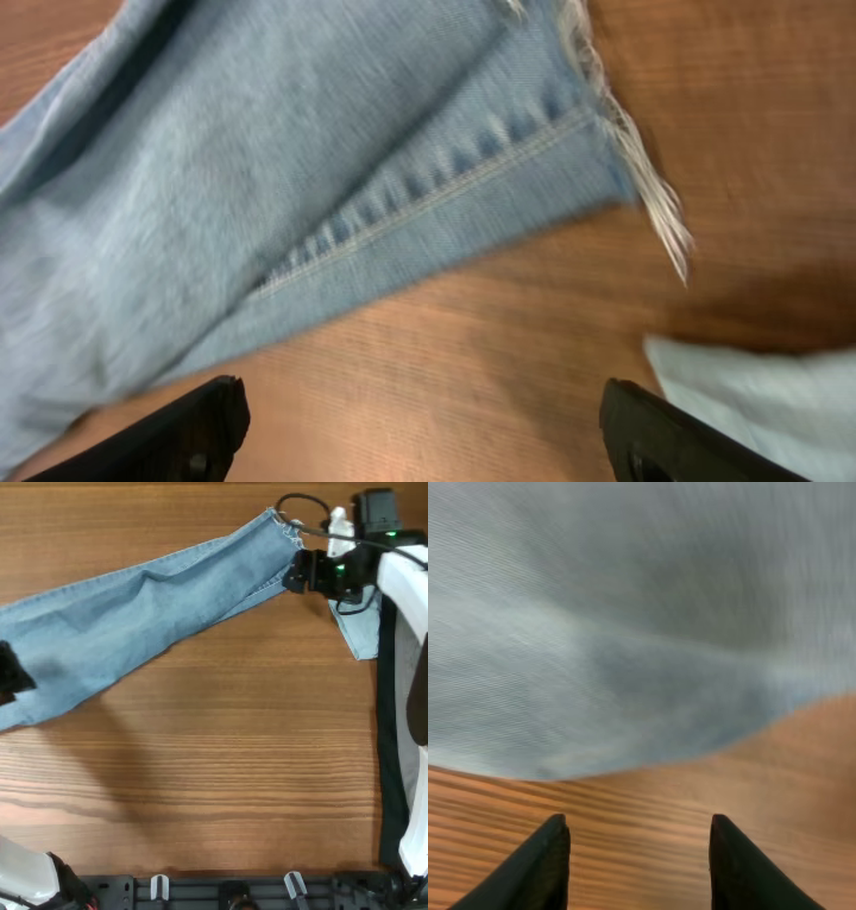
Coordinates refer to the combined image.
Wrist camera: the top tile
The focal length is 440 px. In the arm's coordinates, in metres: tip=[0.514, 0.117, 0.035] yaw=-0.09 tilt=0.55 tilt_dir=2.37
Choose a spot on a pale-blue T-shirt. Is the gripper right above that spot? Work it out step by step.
Pale-blue T-shirt: at (762, 382)
Going straight down, the gripper lands at: (485, 341)
Gap right in the image ≈ 0.069 m
Gap up in the image ≈ 0.001 m
Image right, in the arm's axes = (cos(yaw), sin(yaw)) = (cos(-0.09), sin(-0.09)) = (0.996, -0.090)
Image up, in the arm's axes = (-sin(yaw), cos(yaw)) = (0.090, 0.996)
Move = gap right × image right + gap up × image up = 0.069 × (0.996, -0.090) + 0.001 × (0.090, 0.996) = (0.069, -0.005) m
Goal = tip + move = (0.514, 0.117) + (0.069, -0.005) = (0.583, 0.112) m
Length of the move = √(0.069² + (-0.005)²) = 0.069 m
Lined up (within 0.02 m)? 0.069 ≥ 0.02, so no
